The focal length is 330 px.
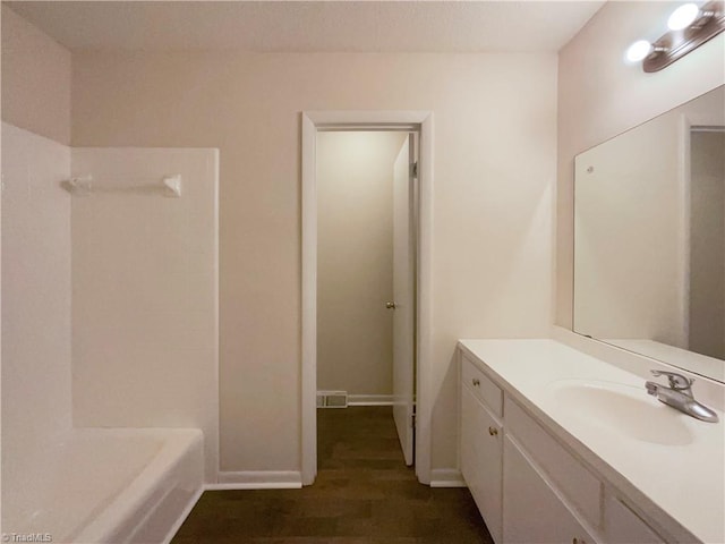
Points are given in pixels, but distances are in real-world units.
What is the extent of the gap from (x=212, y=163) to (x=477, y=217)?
4.89 ft

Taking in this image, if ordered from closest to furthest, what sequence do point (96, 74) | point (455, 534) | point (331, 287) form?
1. point (455, 534)
2. point (96, 74)
3. point (331, 287)

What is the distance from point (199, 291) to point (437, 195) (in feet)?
4.67

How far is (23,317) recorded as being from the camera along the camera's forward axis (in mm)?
1554

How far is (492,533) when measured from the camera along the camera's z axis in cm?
137

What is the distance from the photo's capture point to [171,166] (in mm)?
1787

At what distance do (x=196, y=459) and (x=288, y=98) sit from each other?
2012mm

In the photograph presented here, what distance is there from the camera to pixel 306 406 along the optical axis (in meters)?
1.81

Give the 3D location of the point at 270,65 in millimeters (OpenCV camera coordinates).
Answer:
(-506, -1134, 1787)

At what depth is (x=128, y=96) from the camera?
5.86ft

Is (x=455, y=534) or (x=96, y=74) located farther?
(x=96, y=74)

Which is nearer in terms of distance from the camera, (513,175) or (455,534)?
(455,534)

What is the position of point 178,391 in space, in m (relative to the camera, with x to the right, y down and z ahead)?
(-1.03, 0.67, 1.82)

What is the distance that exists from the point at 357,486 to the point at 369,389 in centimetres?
110

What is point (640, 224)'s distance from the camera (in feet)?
4.22

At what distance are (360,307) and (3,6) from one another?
2.62 meters

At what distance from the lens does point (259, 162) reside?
70.7 inches

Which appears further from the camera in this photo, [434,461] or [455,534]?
[434,461]

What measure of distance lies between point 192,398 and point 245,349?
0.40 m

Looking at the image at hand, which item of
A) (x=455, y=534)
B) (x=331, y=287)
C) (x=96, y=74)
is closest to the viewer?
(x=455, y=534)

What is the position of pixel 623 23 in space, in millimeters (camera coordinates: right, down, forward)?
(1106, -1053, 1380)

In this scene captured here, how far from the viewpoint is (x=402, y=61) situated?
5.86ft

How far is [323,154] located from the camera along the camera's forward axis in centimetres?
280
